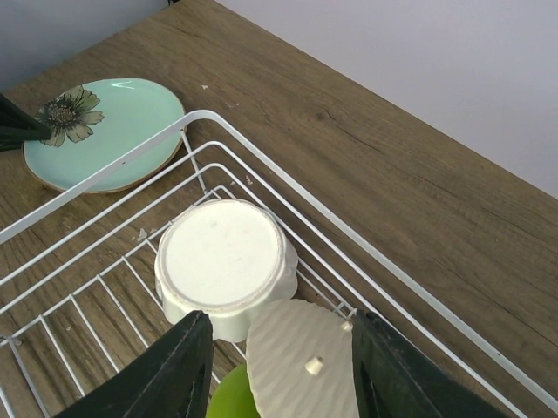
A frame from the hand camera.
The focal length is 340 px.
Q: Alignment check: must the lime-green dish at pixel (233, 400) move left or right in the picture to be in line with the fixed gripper?
A: right
Q: In the camera image, is the rack at pixel (320, 278) up or down from the lime-green dish at pixel (233, 400)?
A: up
Q: Which side of the gripper jaws is the rack at pixel (320, 278) on in the image, right or left?
A: right
Q: From the camera's point of view, does the rack at pixel (320, 278) need to move closer or farther to get to the lime-green dish at pixel (233, 400)?
A: closer
